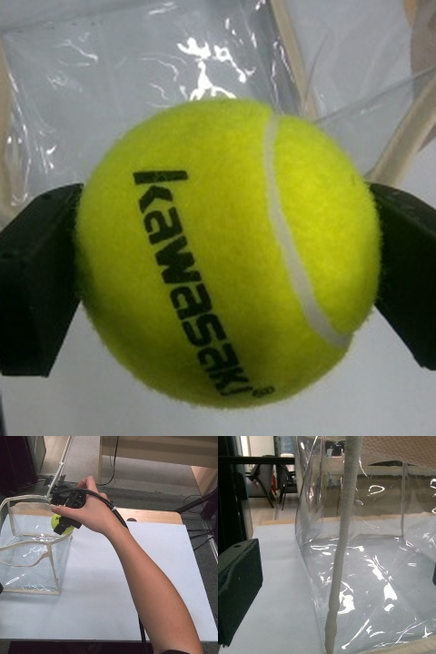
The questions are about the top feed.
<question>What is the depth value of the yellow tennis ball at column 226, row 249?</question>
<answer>69 mm.</answer>
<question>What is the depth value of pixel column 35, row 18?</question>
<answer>324 mm.</answer>
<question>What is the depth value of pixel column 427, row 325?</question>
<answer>81 mm.</answer>
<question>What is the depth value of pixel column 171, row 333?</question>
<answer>72 mm.</answer>
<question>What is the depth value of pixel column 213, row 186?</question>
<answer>70 mm.</answer>
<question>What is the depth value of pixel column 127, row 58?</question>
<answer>325 mm.</answer>
